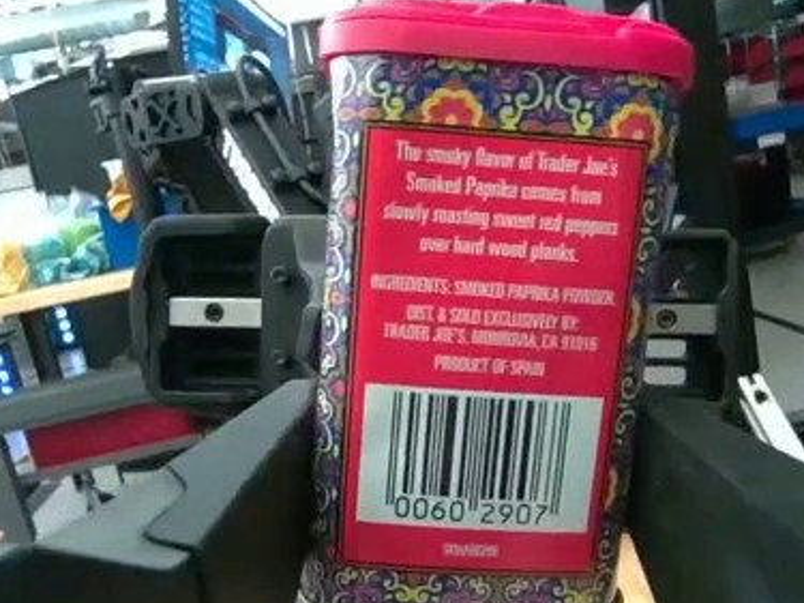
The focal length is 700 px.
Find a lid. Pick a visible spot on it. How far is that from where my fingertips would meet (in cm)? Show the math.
Where the fingertips would meet: pixel (464, 422), depth ≈ 11.0 cm
Lid: pixel (511, 33), depth ≈ 7.8 cm
Forward = object depth - fingertip depth = 7.8 - 11.0 = -3.2 cm
Right of the fingertips ≈ 0.2 cm
Down from the fingertips ≈ -4.9 cm
Total distance = sqrt(forward^2 + right^2 + down^2) = sqrt((-3.2)^2 + 0.2^2 + (-4.9)^2) = 5.9 cm
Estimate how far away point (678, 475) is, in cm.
8.3
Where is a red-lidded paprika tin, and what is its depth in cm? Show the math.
Pixel: (507, 101)
Edges: (325, 315), (640, 326)
Span in the image = sqrt((640 - 325)^2 + (326 - 315)^2) = 315 px
Actual span ≈ 3.9 cm
Distance from the camera = focal length * actual span / span in the image = 700 * 3.9 / 315 = 8.7 cm
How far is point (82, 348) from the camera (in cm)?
245.8
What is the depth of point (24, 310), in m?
2.07
